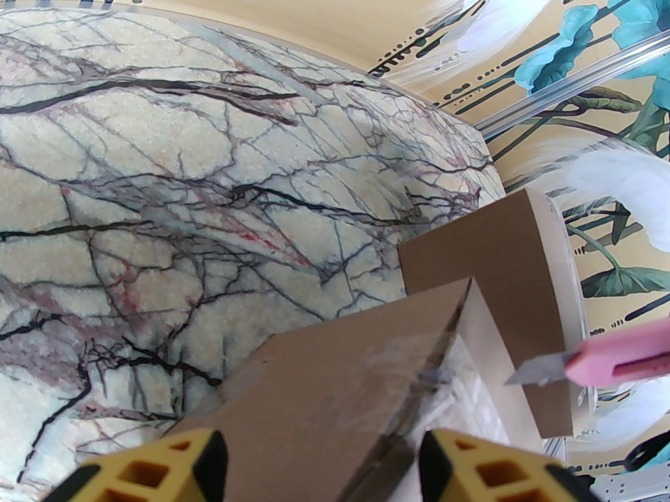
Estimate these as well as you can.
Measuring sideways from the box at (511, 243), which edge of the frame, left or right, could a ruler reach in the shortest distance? Right
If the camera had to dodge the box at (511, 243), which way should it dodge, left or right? Left
